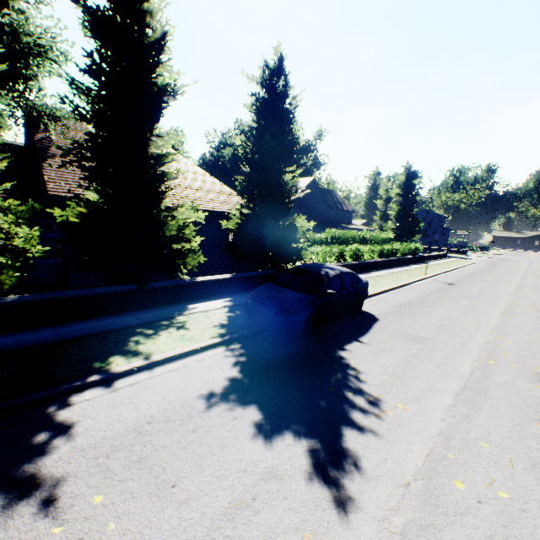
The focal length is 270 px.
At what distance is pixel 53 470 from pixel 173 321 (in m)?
4.46

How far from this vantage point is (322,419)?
4105 mm

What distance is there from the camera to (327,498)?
2.91 metres

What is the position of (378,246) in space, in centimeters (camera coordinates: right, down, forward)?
(885, -189, 2205)

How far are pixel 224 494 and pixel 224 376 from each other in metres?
2.30

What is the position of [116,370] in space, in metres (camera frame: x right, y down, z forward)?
(-2.79, 1.83, 4.89)

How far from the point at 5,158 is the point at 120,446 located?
39.2 feet

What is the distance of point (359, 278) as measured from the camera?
934 centimetres

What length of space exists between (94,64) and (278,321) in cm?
867

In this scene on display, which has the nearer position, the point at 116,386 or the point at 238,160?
the point at 116,386

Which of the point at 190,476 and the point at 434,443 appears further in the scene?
the point at 434,443

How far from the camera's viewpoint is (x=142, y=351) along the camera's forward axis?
18.6 ft

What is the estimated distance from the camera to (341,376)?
17.6 feet

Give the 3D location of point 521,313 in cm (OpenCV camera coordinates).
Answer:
(1017, 175, 1090)

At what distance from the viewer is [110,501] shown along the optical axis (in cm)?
274

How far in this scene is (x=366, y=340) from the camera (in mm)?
7180

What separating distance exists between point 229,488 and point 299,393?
2.04 m

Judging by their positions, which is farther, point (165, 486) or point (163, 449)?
point (163, 449)

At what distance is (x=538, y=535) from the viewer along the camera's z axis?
2672mm

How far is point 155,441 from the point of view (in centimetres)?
352

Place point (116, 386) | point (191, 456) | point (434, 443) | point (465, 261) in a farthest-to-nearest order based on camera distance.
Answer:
point (465, 261)
point (116, 386)
point (434, 443)
point (191, 456)

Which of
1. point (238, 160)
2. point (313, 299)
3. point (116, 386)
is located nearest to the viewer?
point (116, 386)

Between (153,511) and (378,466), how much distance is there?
2.58 meters
